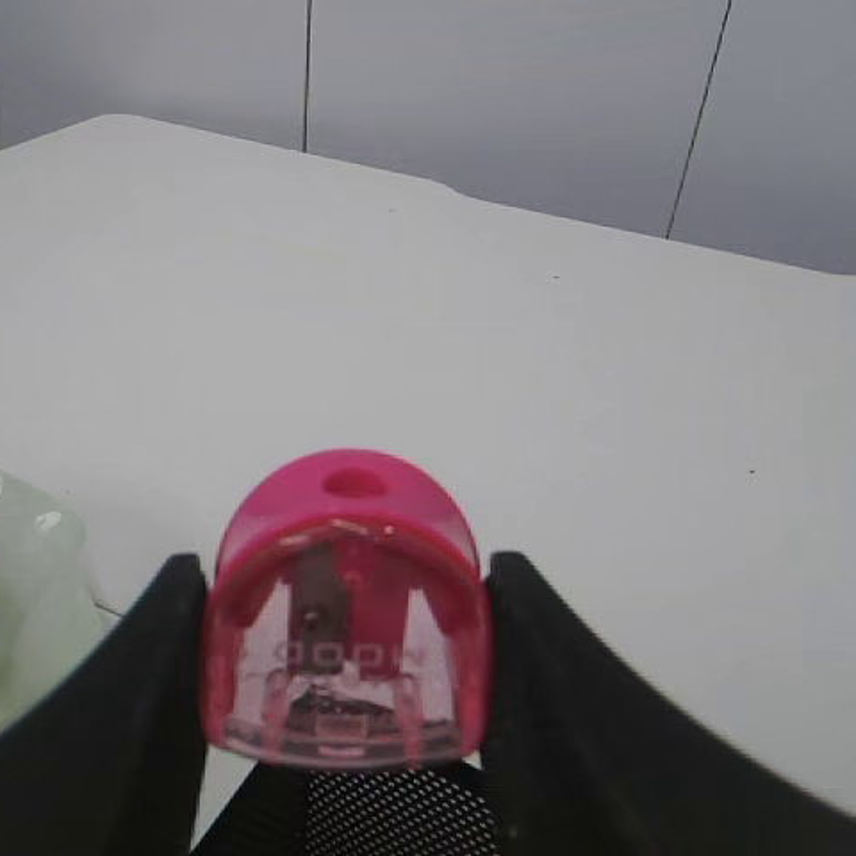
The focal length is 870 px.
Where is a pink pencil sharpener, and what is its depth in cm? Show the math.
Position in the image: (348, 642)
Edge pixels: (345, 450), (345, 767)
Apparent size = 767 - 450 = 317 px
Physical size ~ 3.8 cm
Depth = focal length * physical size / apparent size = 870 * 3.8 / 317 = 10.4 cm
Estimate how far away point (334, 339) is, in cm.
60.9
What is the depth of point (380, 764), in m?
0.101
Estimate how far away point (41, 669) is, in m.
0.327
